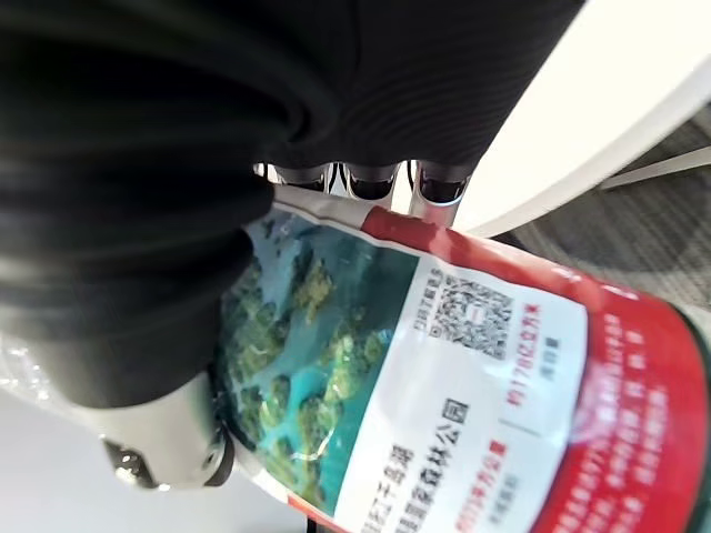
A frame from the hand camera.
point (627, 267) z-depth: 61.3 centimeters
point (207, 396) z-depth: 7.6 centimeters
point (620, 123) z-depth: 15.3 centimeters
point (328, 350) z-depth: 7.4 centimeters
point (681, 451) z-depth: 6.0 centimeters
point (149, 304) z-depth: 5.3 centimeters
